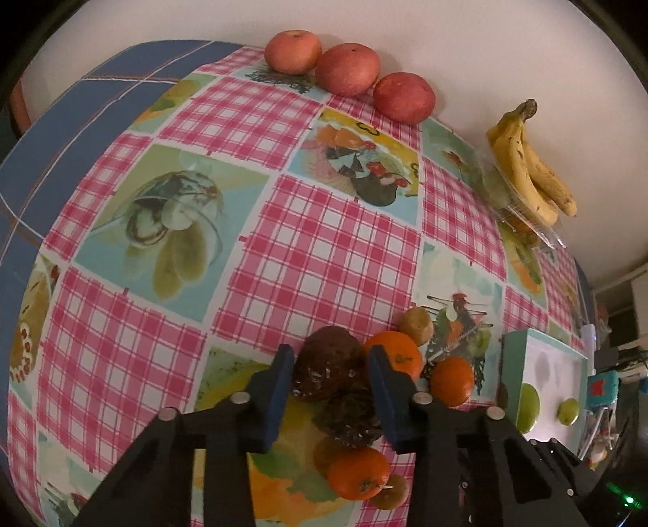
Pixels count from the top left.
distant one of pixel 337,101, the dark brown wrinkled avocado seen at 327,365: pixel 337,101
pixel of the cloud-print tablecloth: no cloud-print tablecloth in view
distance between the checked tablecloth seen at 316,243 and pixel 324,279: 2.6cm
